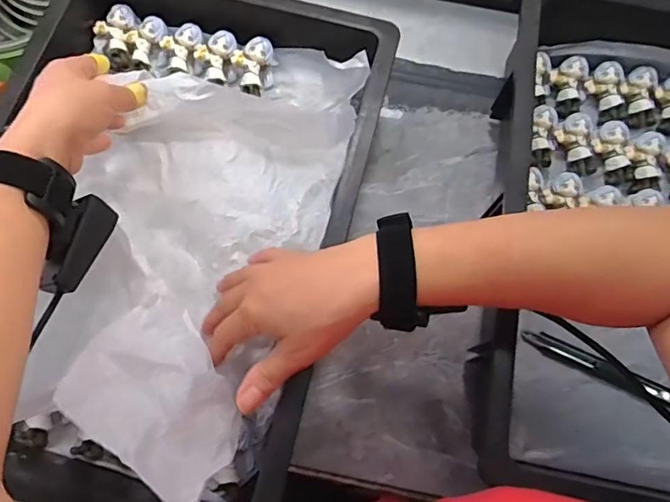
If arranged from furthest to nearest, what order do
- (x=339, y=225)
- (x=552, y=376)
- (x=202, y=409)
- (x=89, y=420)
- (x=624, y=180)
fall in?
(x=624, y=180) > (x=552, y=376) > (x=339, y=225) > (x=202, y=409) > (x=89, y=420)

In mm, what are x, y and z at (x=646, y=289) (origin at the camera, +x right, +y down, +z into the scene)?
(165, 21, 280)

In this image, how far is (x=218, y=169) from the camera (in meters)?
0.431

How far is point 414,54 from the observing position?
1.857 ft

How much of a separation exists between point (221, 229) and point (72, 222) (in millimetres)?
129

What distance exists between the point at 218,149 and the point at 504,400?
0.997 ft

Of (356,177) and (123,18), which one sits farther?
(123,18)

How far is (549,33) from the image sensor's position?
52.8 centimetres

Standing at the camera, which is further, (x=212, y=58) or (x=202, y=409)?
(x=212, y=58)

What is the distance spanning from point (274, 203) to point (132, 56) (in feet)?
0.681

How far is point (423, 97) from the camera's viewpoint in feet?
1.788

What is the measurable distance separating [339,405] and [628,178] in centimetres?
34.4

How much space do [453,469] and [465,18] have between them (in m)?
0.477

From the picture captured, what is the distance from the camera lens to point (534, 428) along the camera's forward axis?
43.4 centimetres

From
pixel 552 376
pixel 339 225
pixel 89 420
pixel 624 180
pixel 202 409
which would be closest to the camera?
pixel 89 420

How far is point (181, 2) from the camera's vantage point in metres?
0.472

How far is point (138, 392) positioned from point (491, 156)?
0.399m

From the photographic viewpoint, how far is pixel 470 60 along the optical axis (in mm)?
561

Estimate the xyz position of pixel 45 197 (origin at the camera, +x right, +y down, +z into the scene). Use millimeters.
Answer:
(-167, -31, 279)

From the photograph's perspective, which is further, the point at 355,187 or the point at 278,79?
the point at 278,79

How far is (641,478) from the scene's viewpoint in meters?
0.400

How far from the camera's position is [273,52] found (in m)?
0.491

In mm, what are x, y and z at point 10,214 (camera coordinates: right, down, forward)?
(-177, -20, 261)
